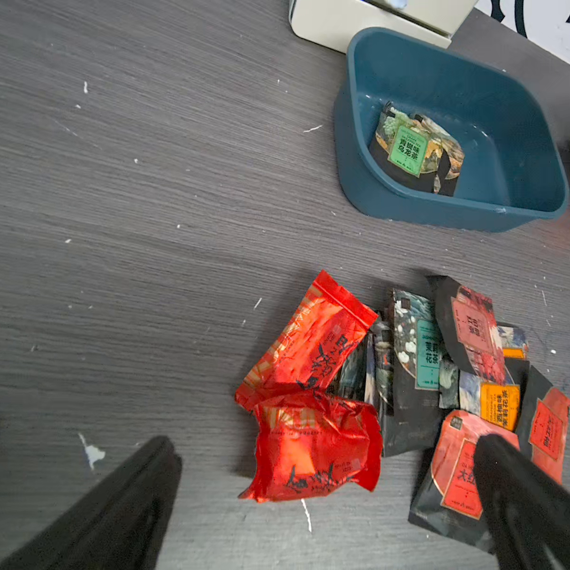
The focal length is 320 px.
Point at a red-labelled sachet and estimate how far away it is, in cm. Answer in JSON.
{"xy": [319, 436], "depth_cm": 20.1}
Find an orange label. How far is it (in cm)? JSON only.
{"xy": [499, 398], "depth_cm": 27.1}
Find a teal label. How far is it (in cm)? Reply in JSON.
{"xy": [427, 333], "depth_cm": 25.2}
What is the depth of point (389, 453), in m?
0.22
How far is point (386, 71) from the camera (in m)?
0.33
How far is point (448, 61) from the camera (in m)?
0.33
